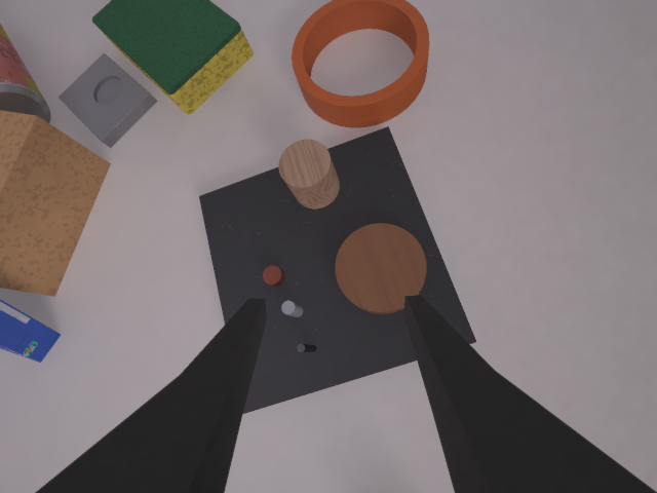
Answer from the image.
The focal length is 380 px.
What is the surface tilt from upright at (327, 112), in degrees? 0°.
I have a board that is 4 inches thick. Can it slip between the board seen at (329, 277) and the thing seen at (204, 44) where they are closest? No.
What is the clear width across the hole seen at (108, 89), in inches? 1 inch.
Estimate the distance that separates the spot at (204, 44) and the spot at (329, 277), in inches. 7 inches.
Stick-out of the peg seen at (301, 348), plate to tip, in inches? 1 inch.
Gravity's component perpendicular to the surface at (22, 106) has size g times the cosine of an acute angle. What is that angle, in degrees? 90°.
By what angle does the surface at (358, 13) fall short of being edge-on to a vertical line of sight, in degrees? 0°.
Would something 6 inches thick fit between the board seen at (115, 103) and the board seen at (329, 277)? No.
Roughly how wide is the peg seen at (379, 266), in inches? 2 inches.
